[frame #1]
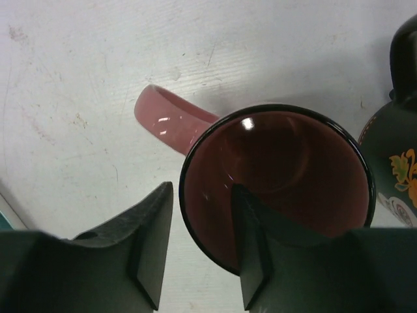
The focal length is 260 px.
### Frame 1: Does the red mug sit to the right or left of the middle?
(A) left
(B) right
B

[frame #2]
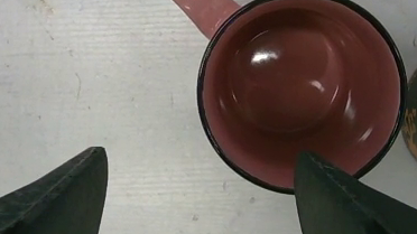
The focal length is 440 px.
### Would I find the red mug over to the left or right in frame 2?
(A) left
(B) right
B

